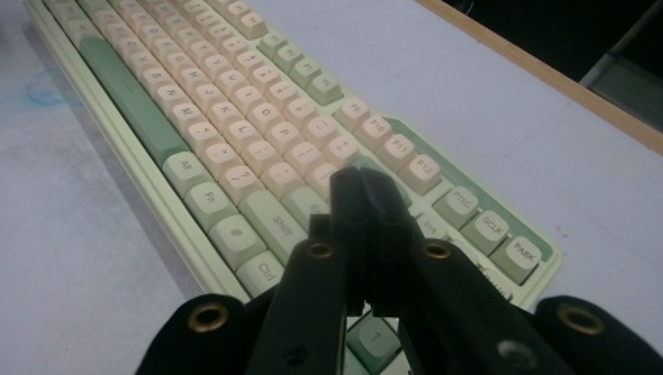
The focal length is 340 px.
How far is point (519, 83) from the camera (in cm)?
34.9
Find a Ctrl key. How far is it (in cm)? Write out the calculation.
Location: (261, 271)
Opposite edges: (243, 285), (277, 262)
Apparent size = sqrt((277 - 243)**2 + (285 - 262)**2) = 41 px
True size ~ 1.7 cm
Depth = focal length * true size / apparent size = 340 * 1.7 / 41 = 14.1 cm
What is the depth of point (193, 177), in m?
0.165
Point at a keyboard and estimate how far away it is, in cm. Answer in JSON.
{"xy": [233, 124], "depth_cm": 19.1}
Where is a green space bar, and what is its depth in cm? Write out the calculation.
Location: (161, 141)
Opposite edges: (118, 107), (143, 89)
Apparent size = sqrt((143 - 118)**2 + (107 - 89)**2) = 31 px
True size ~ 1.7 cm
Depth = focal length * true size / apparent size = 340 * 1.7 / 31 = 18.6 cm
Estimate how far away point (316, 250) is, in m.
0.075
